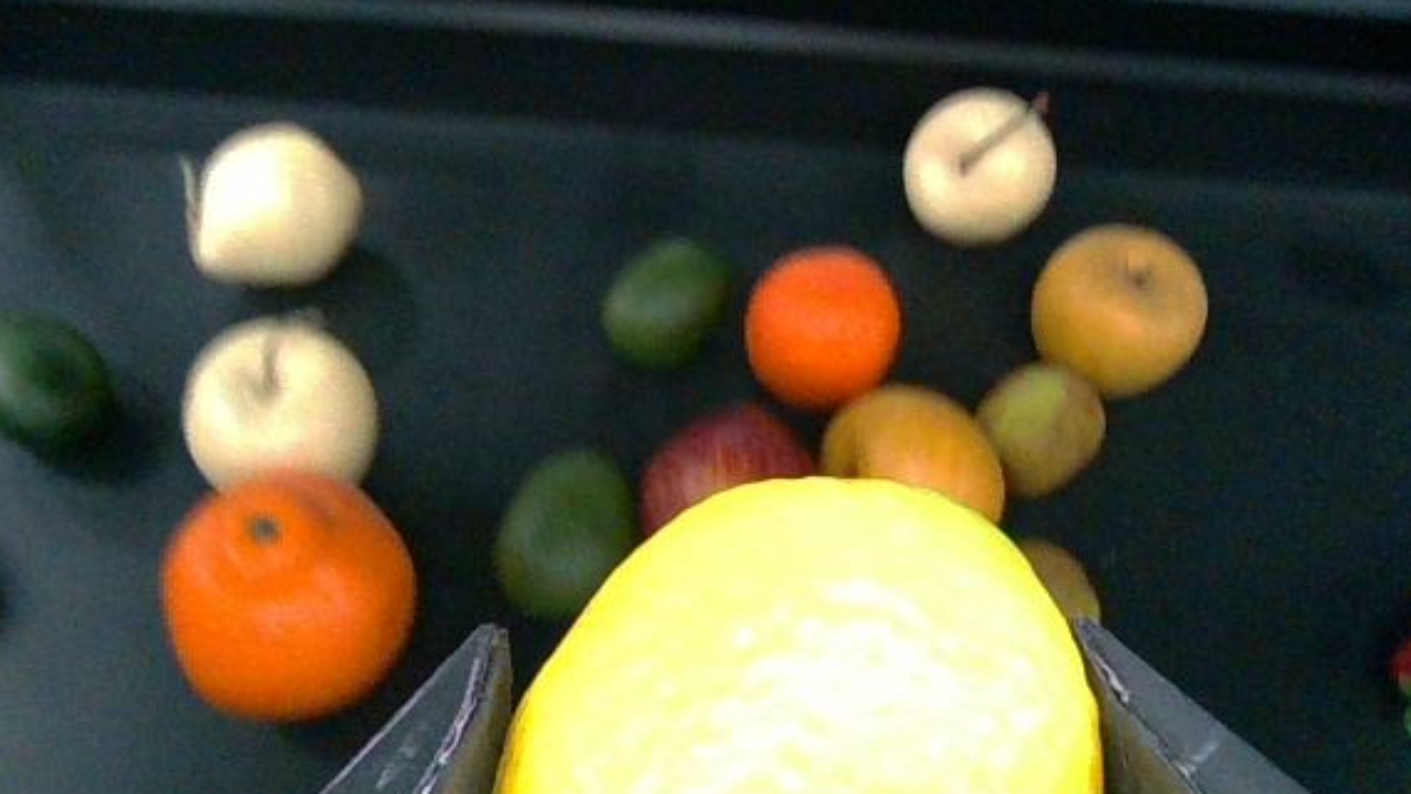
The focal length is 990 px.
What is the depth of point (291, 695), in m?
0.385
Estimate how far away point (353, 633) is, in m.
0.385
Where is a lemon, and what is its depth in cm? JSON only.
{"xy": [802, 753], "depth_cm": 7.9}
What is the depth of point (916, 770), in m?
0.079
